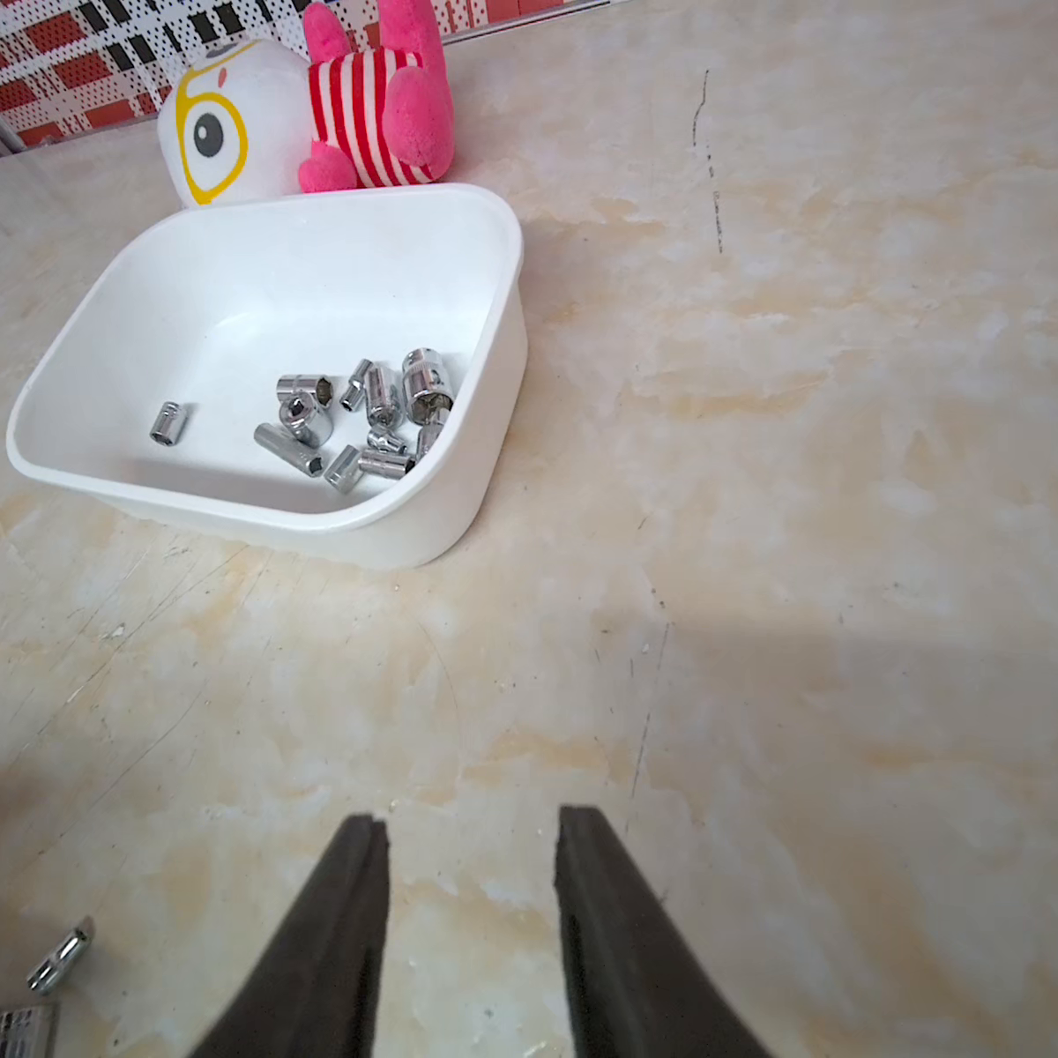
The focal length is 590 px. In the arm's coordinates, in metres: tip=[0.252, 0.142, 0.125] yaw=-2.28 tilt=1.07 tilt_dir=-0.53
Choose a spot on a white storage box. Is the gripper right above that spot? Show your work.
White storage box: at (418, 540)
Spot straight below the gripper: (574, 897)
Gap right in the image: about -0.046 m
Gap up in the image: about 0.112 m
Image right, in the arm's axes = (cos(yaw), sin(yaw)) = (cos(-2.28), sin(-2.28)) = (-0.651, -0.759)
Image up, in the arm's axes = (-sin(yaw), cos(yaw)) = (0.759, -0.651)
Move = gap right * image right + gap up * image up = -0.046 * (-0.651, -0.759) + 0.112 * (0.759, -0.651) = (0.115, -0.038) m
Goal = tip + move = (0.252, 0.142) + (0.115, -0.038) = (0.367, 0.104) m
Distance to move = sqrt(0.115^2 + (-0.038)^2) = 0.121 m
Lined up (within 0.02 m)? 0.121 >= 0.02, so no
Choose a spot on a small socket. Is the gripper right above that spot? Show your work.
Small socket: at (61, 957)
Spot straight below the gripper: (574, 897)
Gap right in the image: about -0.194 m
Gap up in the image: about -0.018 m
Image right, in the arm's axes = (cos(yaw), sin(yaw)) = (cos(-2.28), sin(-2.28)) = (-0.651, -0.759)
Image up, in the arm's axes = (-sin(yaw), cos(yaw)) = (0.759, -0.651)
Move = gap right * image right + gap up * image up = -0.194 * (-0.651, -0.759) + (-0.018) * (0.759, -0.651) = (0.113, 0.159) m
Goal = tip + move = (0.252, 0.142) + (0.113, 0.159) = (0.365, 0.301) m
Distance to move = sqrt(0.113^2 + 0.159^2) = 0.195 m
Lined up (within 0.02 m)? 0.195 >= 0.02, so no
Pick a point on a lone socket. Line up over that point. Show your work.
Lone socket: at (167, 422)
Spot straight below the gripper: (574, 897)
Gap right in the image: about -0.210 m
Gap up in the image: about 0.219 m
Image right, in the arm's axes = (cos(yaw), sin(yaw)) = (cos(-2.28), sin(-2.28)) = (-0.651, -0.759)
Image up, in the arm's axes = (-sin(yaw), cos(yaw)) = (0.759, -0.651)
Move = gap right * image right + gap up * image up = -0.210 * (-0.651, -0.759) + 0.219 * (0.759, -0.651) = (0.303, 0.017) m
Goal = tip + move = (0.252, 0.142) + (0.303, 0.017) = (0.555, 0.159) m
Distance to move = sqrt(0.303^2 + 0.017^2) = 0.303 m
Lined up already (within 0.02 m)? 0.303 >= 0.02, so no
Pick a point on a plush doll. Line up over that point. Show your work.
Plush doll: at (245, 120)
Spot straight below the gripper: (574, 897)
Gap right in the image: about -0.147 m
Gap up in the image: about 0.366 m
Image right, in the arm's axes = (cos(yaw), sin(yaw)) = (cos(-2.28), sin(-2.28)) = (-0.651, -0.759)
Image up, in the arm's axes = (-sin(yaw), cos(yaw)) = (0.759, -0.651)
Move = gap right * image right + gap up * image up = -0.147 * (-0.651, -0.759) + 0.366 * (0.759, -0.651) = (0.373, -0.127) m
Goal = tip + move = (0.252, 0.142) + (0.373, -0.127) = (0.625, 0.015) m
Distance to move = sqrt(0.373^2 + (-0.127)^2) = 0.394 m
Lined up already (within 0.02 m)? 0.394 >= 0.02, so no
